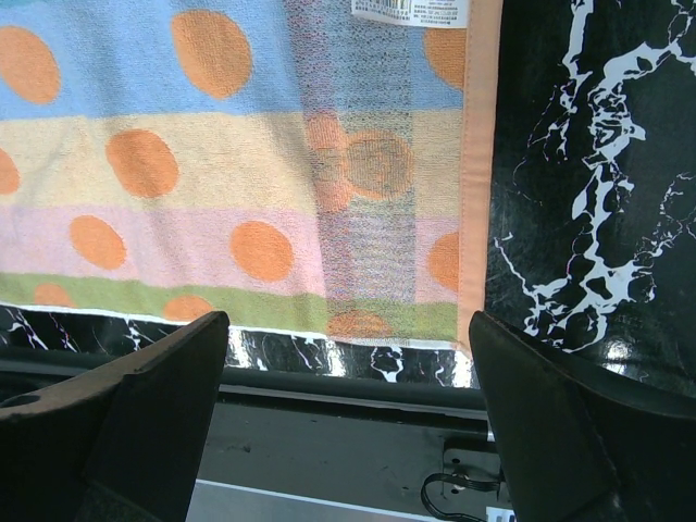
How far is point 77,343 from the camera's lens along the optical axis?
1.265 ft

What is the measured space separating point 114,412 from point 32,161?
0.291 metres

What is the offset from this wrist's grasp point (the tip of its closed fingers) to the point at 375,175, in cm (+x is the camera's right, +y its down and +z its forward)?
(1.5, -7.1, 9.3)

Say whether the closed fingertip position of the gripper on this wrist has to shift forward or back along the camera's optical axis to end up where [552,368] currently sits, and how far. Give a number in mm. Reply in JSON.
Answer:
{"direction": "back", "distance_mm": 57}

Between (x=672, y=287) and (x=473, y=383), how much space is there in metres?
0.136

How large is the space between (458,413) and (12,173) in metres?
0.371

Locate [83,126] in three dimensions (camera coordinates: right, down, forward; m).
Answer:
(-0.170, -0.088, 0.267)

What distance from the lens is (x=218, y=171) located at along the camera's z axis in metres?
0.263

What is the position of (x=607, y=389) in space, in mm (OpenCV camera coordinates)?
(48, 23, 79)

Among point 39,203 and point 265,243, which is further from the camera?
point 39,203

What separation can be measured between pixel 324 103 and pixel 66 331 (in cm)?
32.2

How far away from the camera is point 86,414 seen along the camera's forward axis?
2.78 inches

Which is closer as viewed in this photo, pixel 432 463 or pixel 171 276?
pixel 171 276

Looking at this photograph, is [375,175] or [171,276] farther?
[171,276]

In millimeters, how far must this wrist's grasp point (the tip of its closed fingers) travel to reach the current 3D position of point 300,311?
158

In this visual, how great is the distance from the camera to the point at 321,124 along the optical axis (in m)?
0.233

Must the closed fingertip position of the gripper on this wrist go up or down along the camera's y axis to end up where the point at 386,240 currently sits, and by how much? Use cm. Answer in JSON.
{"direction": "up", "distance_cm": 3.5}

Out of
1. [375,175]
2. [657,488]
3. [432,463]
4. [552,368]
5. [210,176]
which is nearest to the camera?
[657,488]

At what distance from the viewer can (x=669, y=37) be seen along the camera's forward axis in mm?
183

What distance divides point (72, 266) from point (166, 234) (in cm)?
10.2

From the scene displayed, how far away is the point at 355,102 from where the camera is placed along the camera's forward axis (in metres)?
0.224

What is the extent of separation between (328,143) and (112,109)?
0.137 m

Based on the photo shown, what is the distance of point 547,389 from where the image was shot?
0.300 ft

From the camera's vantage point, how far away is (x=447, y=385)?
31.2 centimetres

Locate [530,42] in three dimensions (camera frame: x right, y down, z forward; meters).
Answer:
(0.082, -0.103, 0.195)

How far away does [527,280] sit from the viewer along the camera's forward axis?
0.255 metres

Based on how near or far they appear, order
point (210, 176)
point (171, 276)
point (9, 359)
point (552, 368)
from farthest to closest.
point (9, 359) > point (171, 276) > point (210, 176) > point (552, 368)
